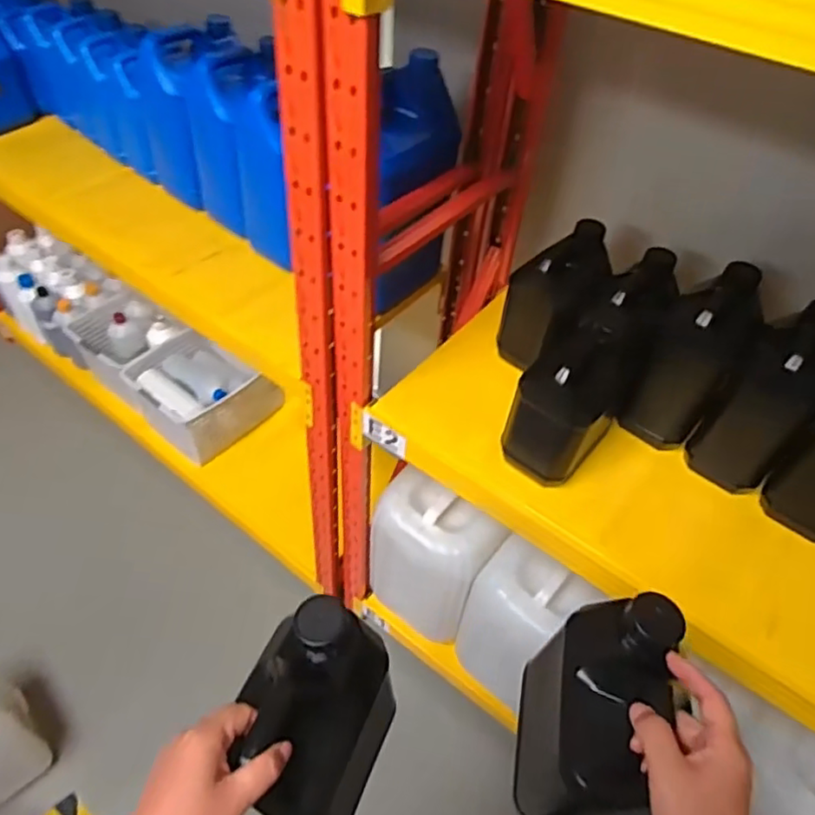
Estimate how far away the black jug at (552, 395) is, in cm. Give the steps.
Opposite edges: (609, 339), (522, 471)
True size ≈ 20.6 cm
Size in pixels = √((609 - 522)² + (471 - 339)²) = 158 px
Focal length ≈ 620 px
Depth = focal length × true size / size in pixels = 620 × 20.6 / 158 = 80.8 cm
